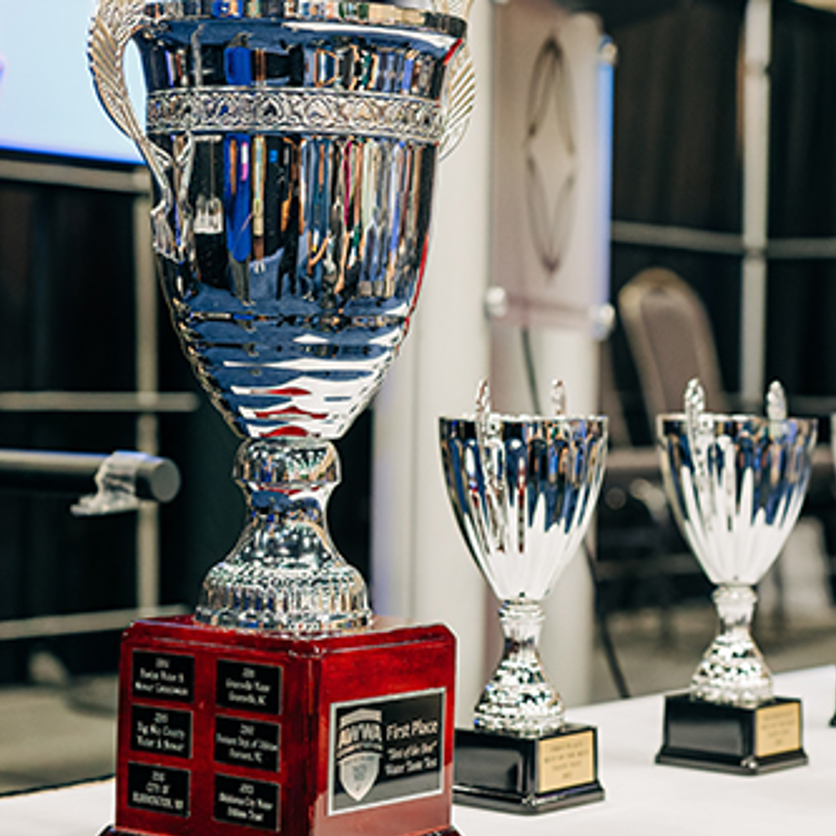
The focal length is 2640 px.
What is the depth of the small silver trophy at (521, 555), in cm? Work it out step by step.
Endpoints: (556, 381), (556, 810)
True size ≈ 33.8 cm
Apparent size = 810 - 381 = 429 px
Depth = focal length * true size / apparent size = 2640 * 33.8 / 429 = 208.0 cm
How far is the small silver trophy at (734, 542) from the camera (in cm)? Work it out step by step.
Endpoints: (774, 383), (761, 772)
True size ≈ 33.2 cm
Apparent size = sqrt((774 - 761)^2 + (772 - 383)^2) = 389 px
Depth = focal length * true size / apparent size = 2640 * 33.2 / 389 = 225.3 cm
